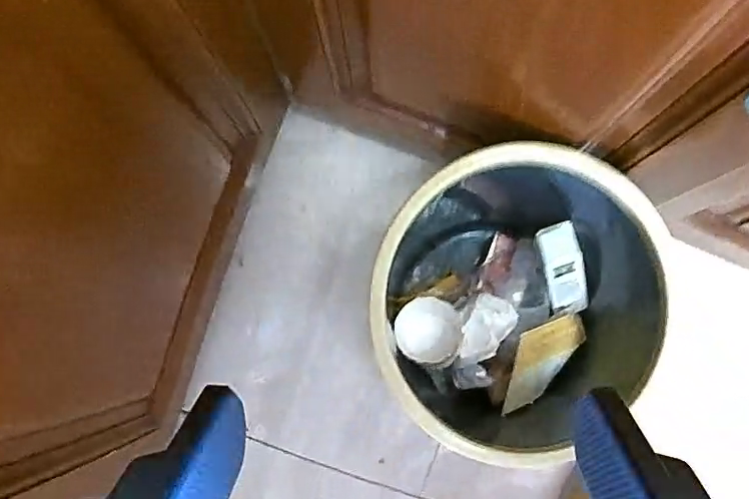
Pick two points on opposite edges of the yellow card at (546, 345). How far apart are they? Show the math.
Real size ≈ 10.2 cm
Edges: (503, 402), (571, 313)
Size in the image = sqrt((571 - 503)^2 + (402 - 313)^2) = 112 px
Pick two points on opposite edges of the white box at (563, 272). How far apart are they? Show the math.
Real size ≈ 8.1 cm
Edges: (554, 225), (572, 311)
Size in the image = sqrt((572 - 554)^2 + (311 - 225)^2) = 88 px
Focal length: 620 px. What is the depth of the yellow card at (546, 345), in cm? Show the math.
Distance = focal length * real size / size in the image = 620 * 10.2 / 112 = 56.5 cm
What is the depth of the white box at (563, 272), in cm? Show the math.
Distance = focal length * real size / size in the image = 620 * 8.1 / 88 = 57.1 cm
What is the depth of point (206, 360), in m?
0.63
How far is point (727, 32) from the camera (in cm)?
26.0
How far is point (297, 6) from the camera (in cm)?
40.7
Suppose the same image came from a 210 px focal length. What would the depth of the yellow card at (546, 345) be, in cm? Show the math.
Distance = focal length * real size / size in the image = 210 * 10.2 / 112 = 19.1 cm
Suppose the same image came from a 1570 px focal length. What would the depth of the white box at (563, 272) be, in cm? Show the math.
Distance = focal length * real size / size in the image = 1570 * 8.1 / 88 = 144.5 cm
